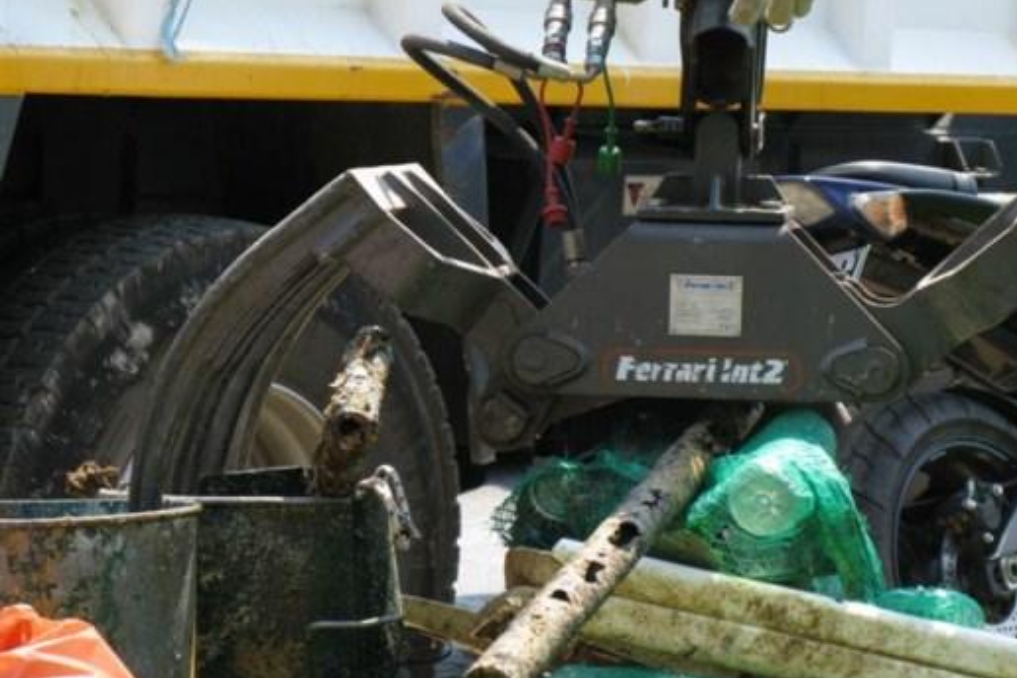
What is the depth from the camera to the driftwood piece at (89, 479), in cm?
1010.9
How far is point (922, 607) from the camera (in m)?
9.961
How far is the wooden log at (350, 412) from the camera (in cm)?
923.4
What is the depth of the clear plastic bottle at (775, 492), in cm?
946.9
